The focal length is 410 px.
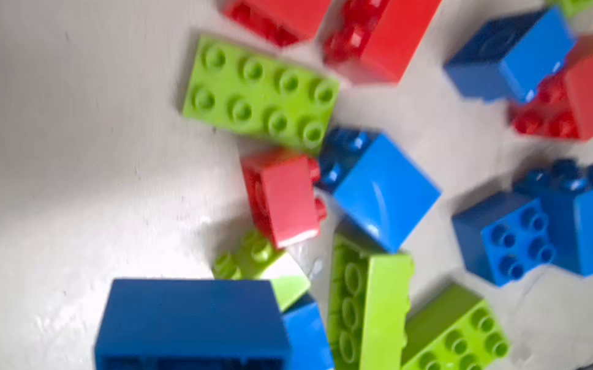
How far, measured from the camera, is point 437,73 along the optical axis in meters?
0.219

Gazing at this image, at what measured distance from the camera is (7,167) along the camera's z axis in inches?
5.94

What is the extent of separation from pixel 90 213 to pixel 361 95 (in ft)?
0.444

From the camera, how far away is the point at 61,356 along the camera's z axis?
17.1 centimetres

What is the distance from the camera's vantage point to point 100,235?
0.169 meters

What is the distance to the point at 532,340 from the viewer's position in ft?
0.887

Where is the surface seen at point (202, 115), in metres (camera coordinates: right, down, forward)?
(-0.040, -0.028, 0.169)

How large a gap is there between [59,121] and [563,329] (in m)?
0.294

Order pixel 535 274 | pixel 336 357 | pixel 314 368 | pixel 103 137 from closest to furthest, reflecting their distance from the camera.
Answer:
pixel 103 137, pixel 314 368, pixel 336 357, pixel 535 274

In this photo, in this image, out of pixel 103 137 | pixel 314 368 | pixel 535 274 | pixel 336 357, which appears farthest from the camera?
pixel 535 274

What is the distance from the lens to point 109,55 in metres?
0.160

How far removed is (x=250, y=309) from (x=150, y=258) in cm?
12.2

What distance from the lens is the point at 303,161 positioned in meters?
0.169

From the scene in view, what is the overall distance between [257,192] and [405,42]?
8.3cm

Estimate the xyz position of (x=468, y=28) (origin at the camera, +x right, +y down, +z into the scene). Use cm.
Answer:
(7.9, -7.1, 22.1)

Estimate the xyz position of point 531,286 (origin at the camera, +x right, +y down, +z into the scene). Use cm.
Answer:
(12.5, 5.3, 26.5)

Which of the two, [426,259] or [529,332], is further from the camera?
[529,332]

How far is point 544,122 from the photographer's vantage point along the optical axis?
22.7 centimetres

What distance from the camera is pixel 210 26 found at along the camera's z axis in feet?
0.572

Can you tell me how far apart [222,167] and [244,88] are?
0.035 metres

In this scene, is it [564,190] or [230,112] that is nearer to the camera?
[230,112]

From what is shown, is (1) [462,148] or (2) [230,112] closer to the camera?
(2) [230,112]

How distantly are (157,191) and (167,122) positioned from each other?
0.096ft
